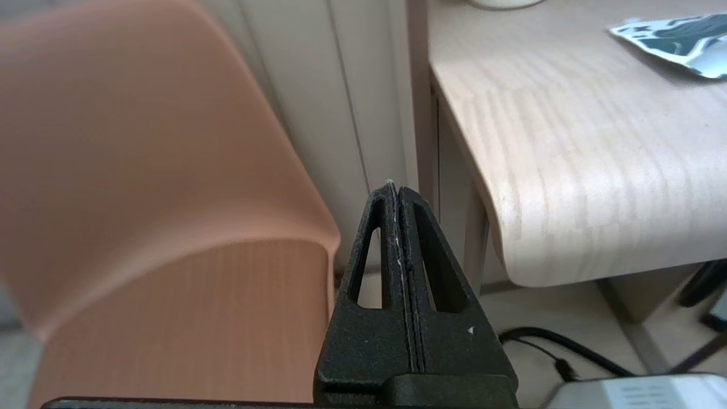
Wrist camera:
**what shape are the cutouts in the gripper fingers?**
roughly triangular

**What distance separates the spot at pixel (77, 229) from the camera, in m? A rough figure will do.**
The scene depth at the spot at pixel (77, 229) is 0.58 metres.

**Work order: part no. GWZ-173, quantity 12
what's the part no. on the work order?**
GWZ-173

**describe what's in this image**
A black gripper points toward the gap between a pinkish-orange chair and a light wood table with a shiny packet on top, with a black cable below.

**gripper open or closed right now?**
The gripper is closed, with its two fingers together.

